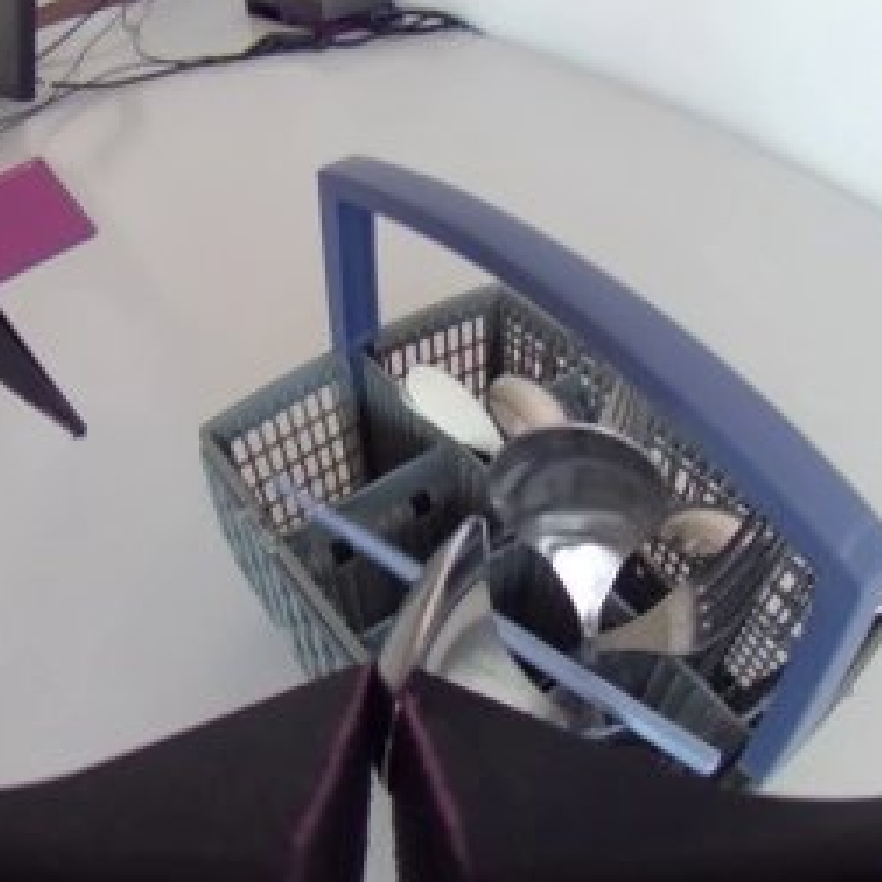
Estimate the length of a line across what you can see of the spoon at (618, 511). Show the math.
Real size ≈ 3.4 cm
Edges: (544, 554), (665, 485)
Size in the image = √((665 − 544)² + (554 − 485)²) = 139 px
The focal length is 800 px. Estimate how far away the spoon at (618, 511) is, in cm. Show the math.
Distance = focal length × real size ÷ size in the image = 800 × 3.4 ÷ 139 = 19.6 cm
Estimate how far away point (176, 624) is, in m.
0.38
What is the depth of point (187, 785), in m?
0.06
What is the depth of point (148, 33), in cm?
109.0
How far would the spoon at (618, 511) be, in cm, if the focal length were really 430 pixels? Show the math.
Distance = focal length × real size ÷ size in the image = 430 × 3.4 ÷ 139 = 10.5 cm
